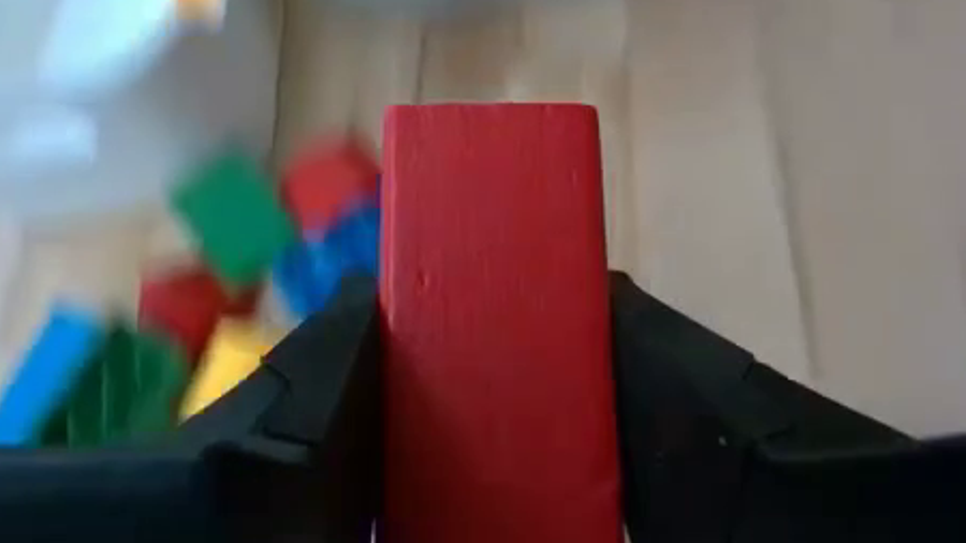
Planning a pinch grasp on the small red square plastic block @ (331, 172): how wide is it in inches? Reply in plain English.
From the image, the width of the small red square plastic block @ (331, 172) is estimated at 1.3 inches.
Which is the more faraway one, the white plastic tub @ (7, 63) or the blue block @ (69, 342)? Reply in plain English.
Depth comparison of the white plastic tub @ (7, 63) and the blue block @ (69, 342): the farther is the white plastic tub.
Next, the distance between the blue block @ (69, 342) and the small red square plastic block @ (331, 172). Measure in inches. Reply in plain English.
In the real scene, the blue block @ (69, 342) and the small red square plastic block @ (331, 172) are separated by 4.1 inches, point to point.
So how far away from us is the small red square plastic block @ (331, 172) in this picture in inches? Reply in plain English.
Relative to the camera, the small red square plastic block @ (331, 172) sits at a depth of 9.6 inches.
